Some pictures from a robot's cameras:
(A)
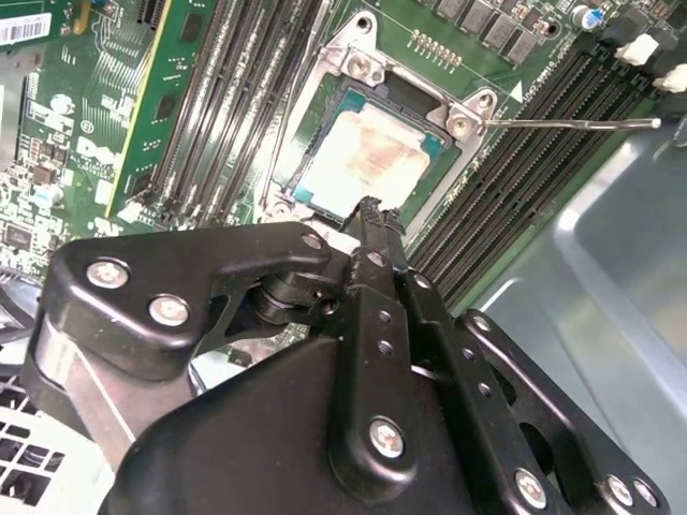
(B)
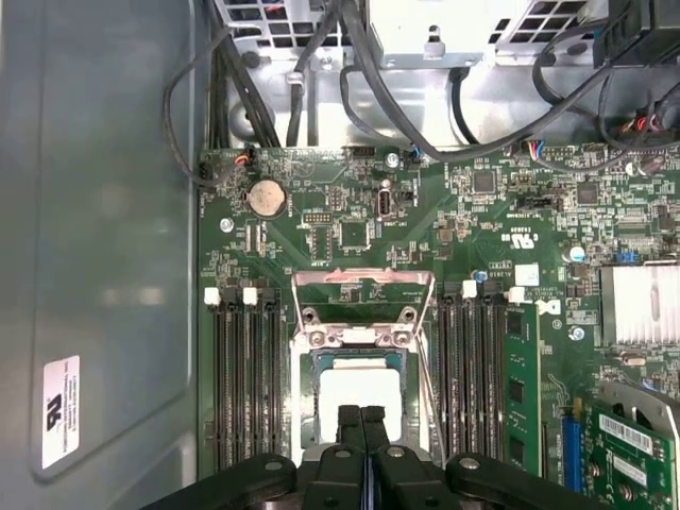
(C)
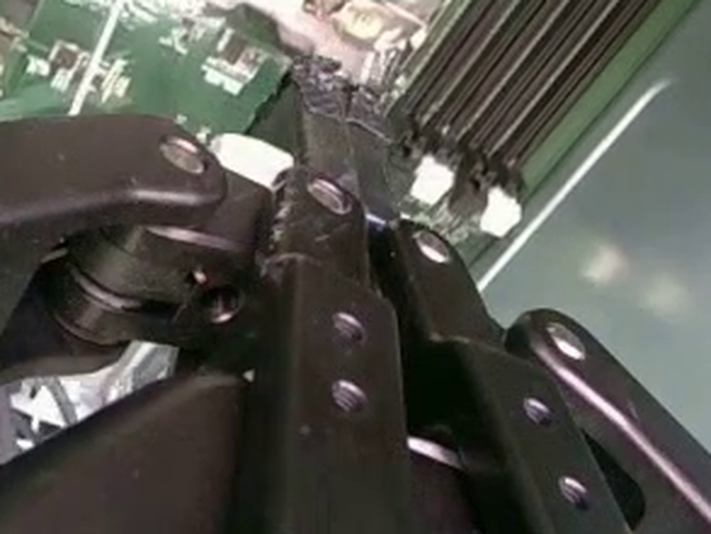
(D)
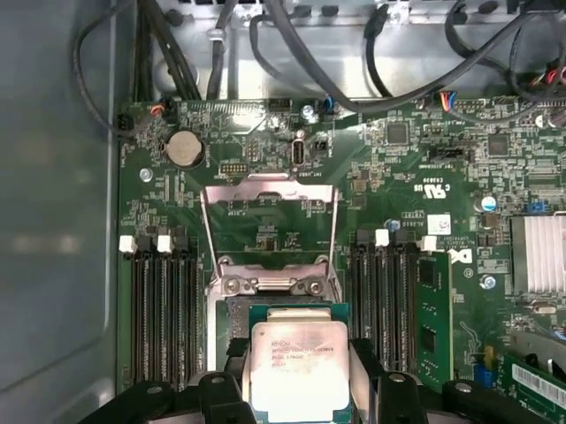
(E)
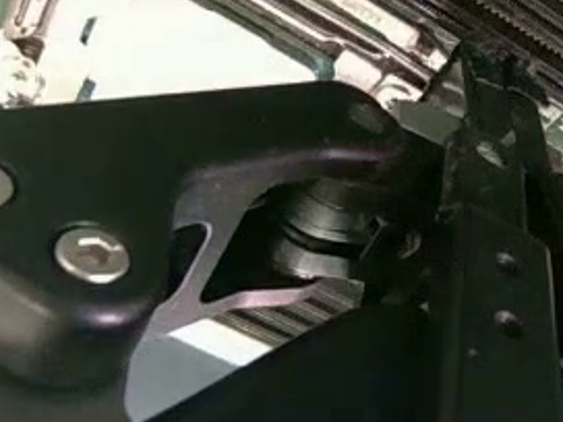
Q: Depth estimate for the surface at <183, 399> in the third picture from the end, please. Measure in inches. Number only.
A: 3.2
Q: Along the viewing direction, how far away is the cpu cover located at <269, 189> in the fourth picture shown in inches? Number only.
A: 7.9
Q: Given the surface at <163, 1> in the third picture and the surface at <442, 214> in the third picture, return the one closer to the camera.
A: surface at <163, 1> in the third picture
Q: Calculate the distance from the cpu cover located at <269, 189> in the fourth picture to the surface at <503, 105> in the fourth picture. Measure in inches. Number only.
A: 5.7
